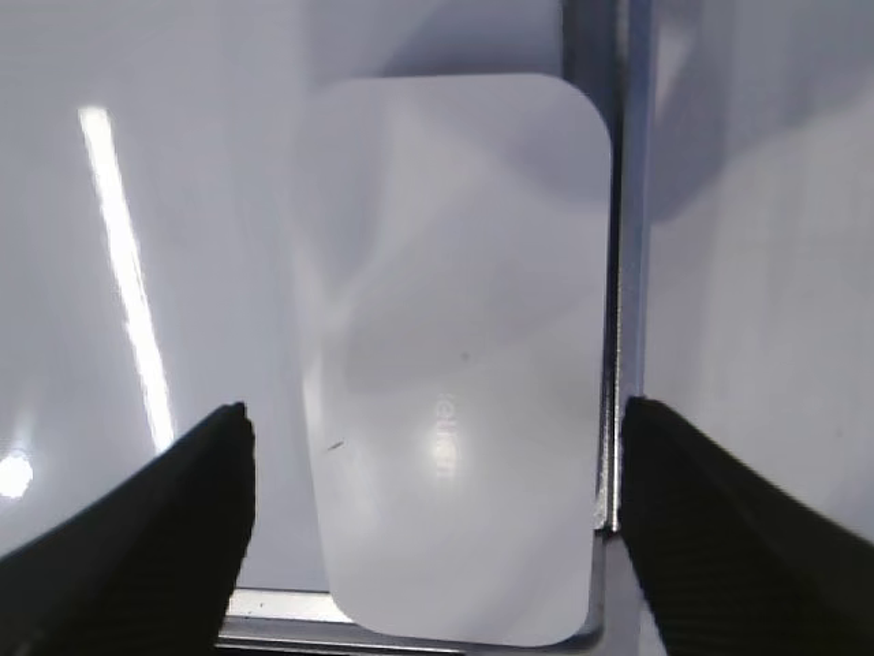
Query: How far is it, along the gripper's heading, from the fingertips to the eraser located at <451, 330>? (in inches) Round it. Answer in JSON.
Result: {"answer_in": 1}
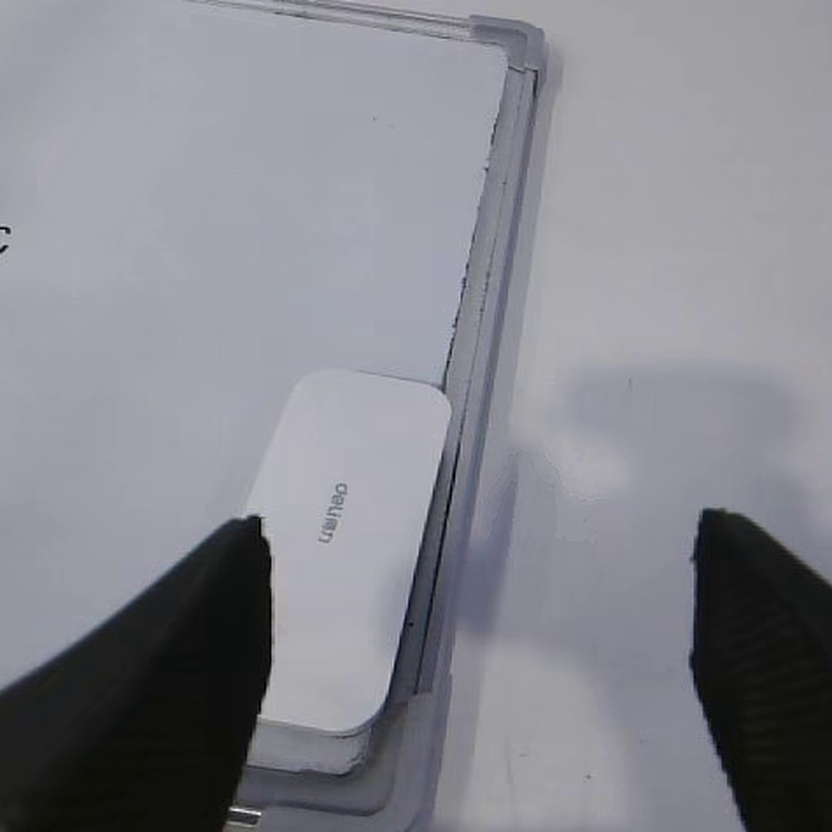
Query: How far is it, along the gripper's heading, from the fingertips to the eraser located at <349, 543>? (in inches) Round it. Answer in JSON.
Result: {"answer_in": 6}
